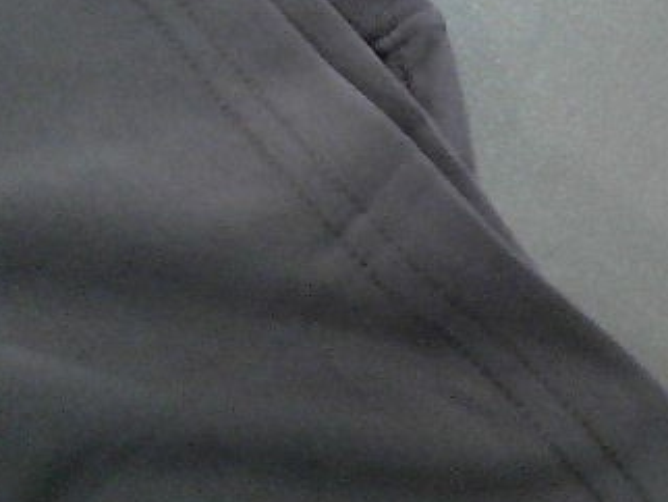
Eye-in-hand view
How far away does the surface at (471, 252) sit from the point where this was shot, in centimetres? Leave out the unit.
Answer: 17.2
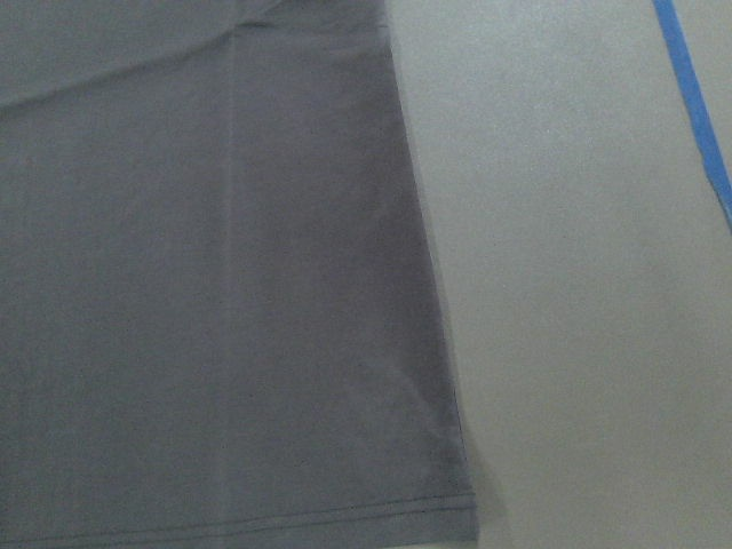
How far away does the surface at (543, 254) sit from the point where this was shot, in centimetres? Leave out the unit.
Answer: 29.0
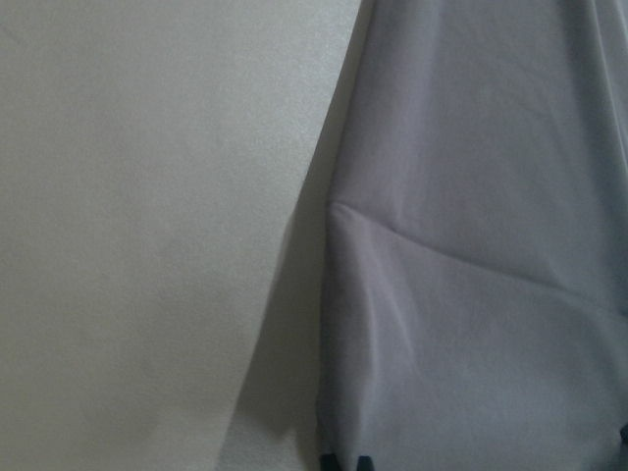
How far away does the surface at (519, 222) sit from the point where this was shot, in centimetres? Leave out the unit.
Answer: 24.9
